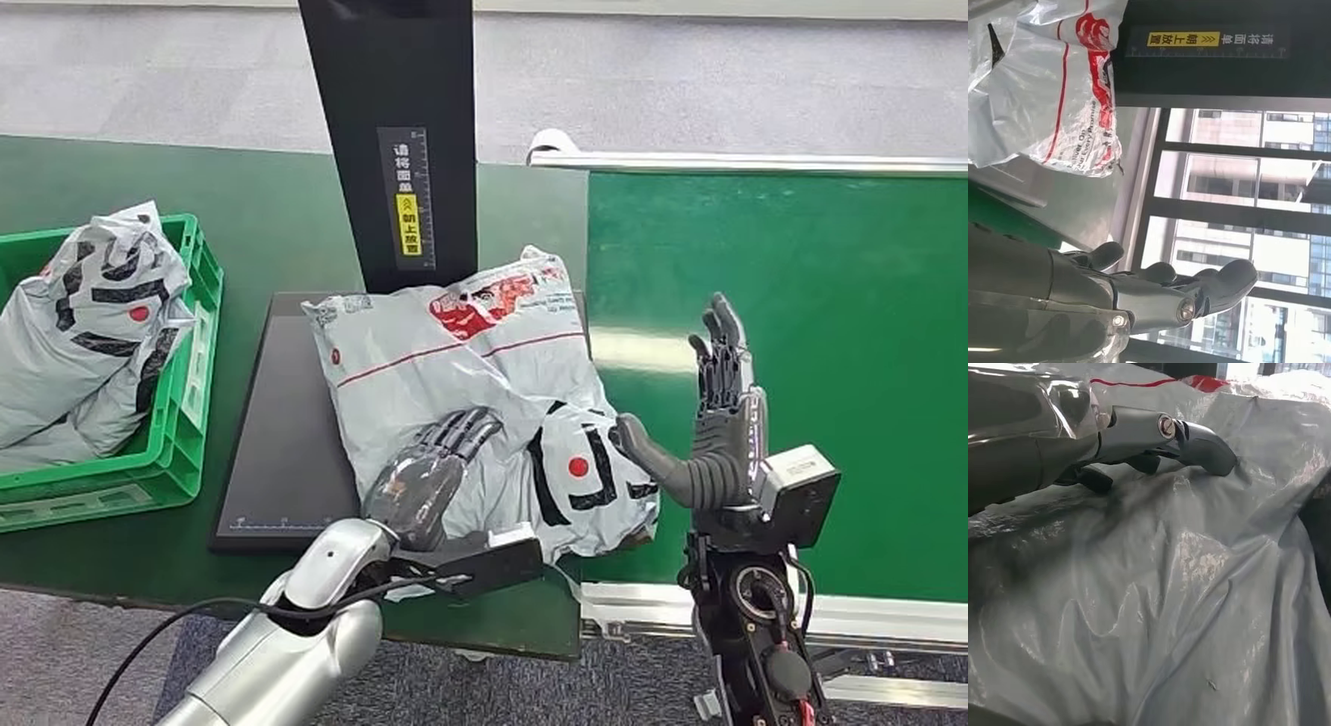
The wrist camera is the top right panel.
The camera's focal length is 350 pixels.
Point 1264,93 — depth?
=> 365 millimeters
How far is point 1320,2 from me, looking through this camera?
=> 372 millimeters
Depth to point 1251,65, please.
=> 375 millimeters
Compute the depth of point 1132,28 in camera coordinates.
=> 424 millimeters
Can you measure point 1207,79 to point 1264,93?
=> 64 millimeters
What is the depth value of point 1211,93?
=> 380 millimeters
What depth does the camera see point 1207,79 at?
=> 385 millimeters
